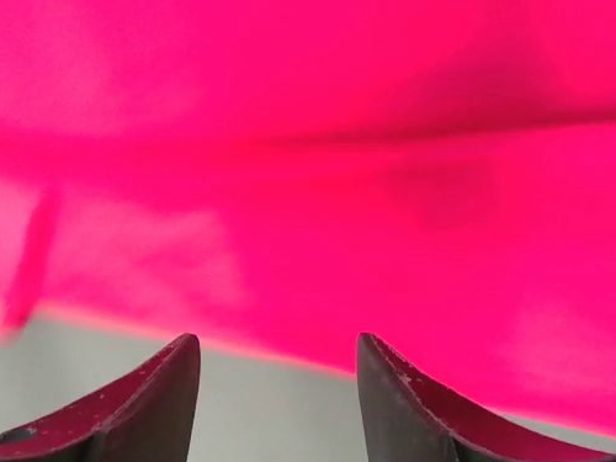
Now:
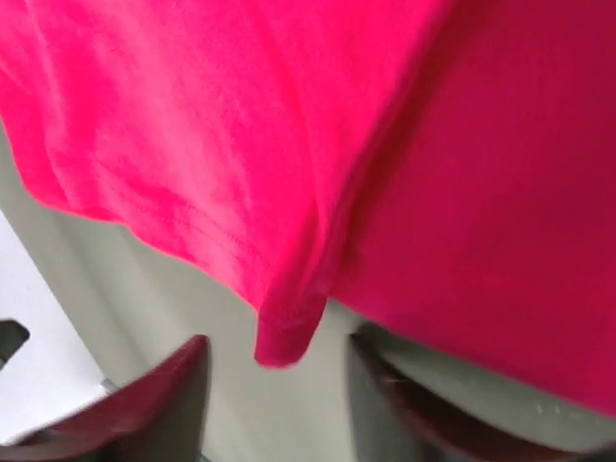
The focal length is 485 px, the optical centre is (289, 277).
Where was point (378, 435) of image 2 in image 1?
on the gripper
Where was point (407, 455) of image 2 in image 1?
on the gripper
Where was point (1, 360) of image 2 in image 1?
out of view
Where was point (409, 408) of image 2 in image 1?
on the gripper
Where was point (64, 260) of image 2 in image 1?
out of view
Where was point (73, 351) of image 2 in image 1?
out of view
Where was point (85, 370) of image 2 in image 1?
out of view
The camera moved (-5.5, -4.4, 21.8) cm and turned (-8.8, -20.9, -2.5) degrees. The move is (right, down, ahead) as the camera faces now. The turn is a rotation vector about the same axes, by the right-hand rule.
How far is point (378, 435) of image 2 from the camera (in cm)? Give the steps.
Match in image 1: it moves with the camera, so can't triangulate
Depth by eye ≈ 9.9 cm
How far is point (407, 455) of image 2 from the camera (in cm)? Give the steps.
Match in image 1: it moves with the camera, so can't triangulate
Depth by eye ≈ 7.7 cm
